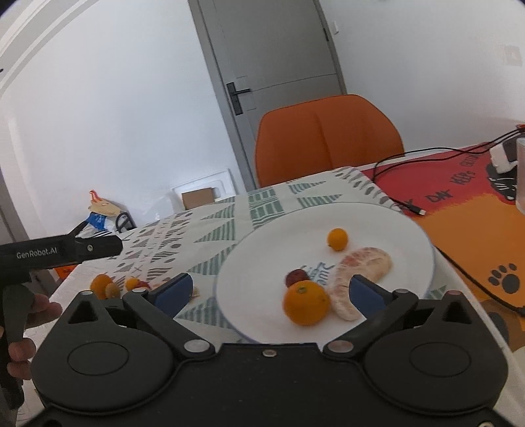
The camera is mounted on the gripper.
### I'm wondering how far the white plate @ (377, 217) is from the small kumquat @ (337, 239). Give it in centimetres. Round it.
About 5 cm

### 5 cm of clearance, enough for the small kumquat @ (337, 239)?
Yes

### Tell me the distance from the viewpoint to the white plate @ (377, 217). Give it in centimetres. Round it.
About 26 cm

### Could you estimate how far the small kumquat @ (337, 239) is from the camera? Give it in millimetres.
About 261 mm

